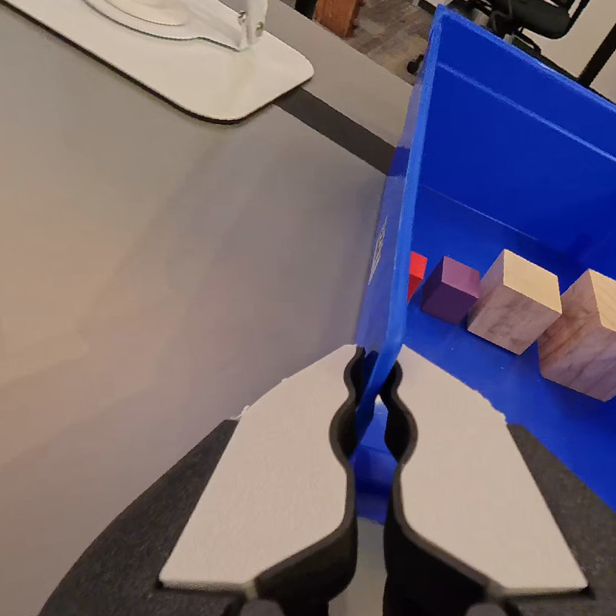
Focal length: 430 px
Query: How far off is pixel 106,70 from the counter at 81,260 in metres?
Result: 0.167 m
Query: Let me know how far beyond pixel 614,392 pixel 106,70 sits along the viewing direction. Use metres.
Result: 0.091 m
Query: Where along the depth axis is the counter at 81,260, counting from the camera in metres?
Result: 0.221 m
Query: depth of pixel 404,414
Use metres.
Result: 0.092 m
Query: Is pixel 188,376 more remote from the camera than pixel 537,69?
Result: No
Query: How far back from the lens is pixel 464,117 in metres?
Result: 0.316 m
